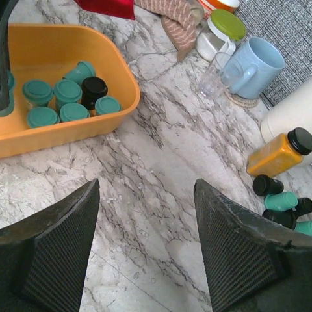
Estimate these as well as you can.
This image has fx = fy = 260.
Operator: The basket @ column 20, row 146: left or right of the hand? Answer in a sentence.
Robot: With the gripper as reference, the basket @ column 20, row 146 sits to the left.
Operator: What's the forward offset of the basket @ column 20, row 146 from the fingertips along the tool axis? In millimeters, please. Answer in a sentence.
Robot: Counting only the direction the gripper points, the basket @ column 20, row 146 is ahead of the jaw tips by 107 mm.
